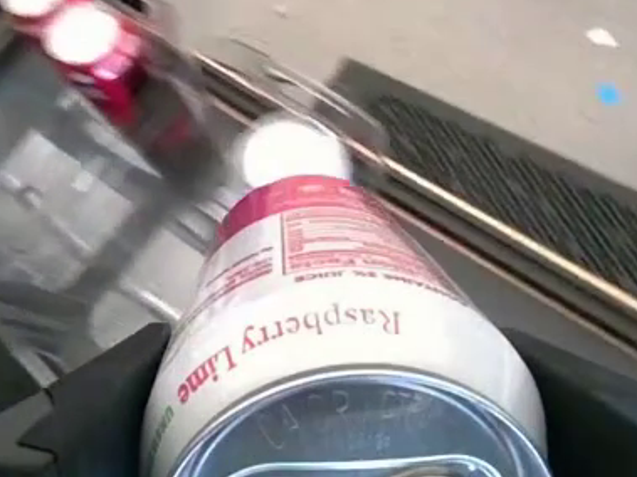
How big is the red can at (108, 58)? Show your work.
Real size ≈ 7.5 cm
Edge pixels: (61, 10), (138, 88)
Size in pixels = √((138 − 61)² + (88 − 10)²) = 110 px
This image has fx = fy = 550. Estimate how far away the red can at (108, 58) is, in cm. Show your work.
Depth = focal length × real size / size in pixels = 550 × 7.5 / 110 = 37.5 cm
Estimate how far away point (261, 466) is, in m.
0.080
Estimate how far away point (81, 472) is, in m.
0.066
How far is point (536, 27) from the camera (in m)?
1.396
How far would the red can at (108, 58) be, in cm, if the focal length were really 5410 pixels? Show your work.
Depth = focal length × real size / size in pixels = 5410 × 7.5 / 110 = 368.9 cm
